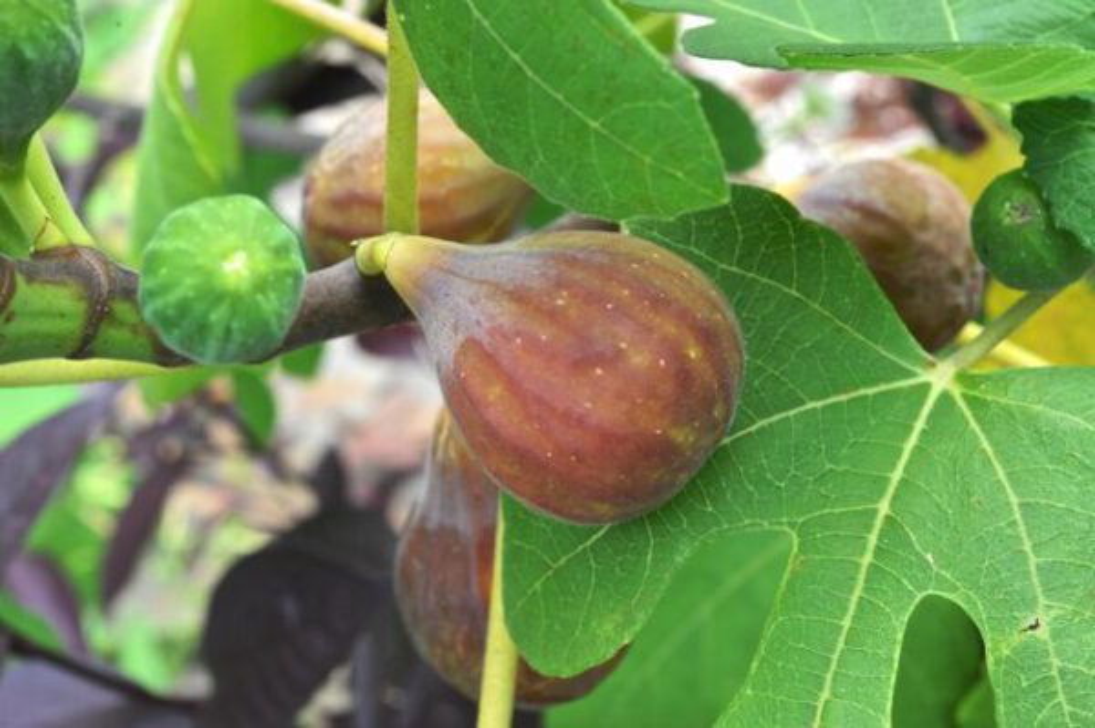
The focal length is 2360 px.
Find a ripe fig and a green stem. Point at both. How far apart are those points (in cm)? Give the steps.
Ripe fig: at (573, 364), depth: about 34.8 cm
Green stem: at (1001, 329), depth: about 40.9 cm
Gap across the image: about 7.5 cm
Depth gap = 40.9 - 34.8 = 6.1 cm
Distance = sqrt(gap across the image^2 + depth gap^2) = sqrt(7.5^2 + 6.1^2) = 9.7 cm
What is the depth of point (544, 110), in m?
0.334
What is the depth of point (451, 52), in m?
0.343
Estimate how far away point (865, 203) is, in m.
0.443
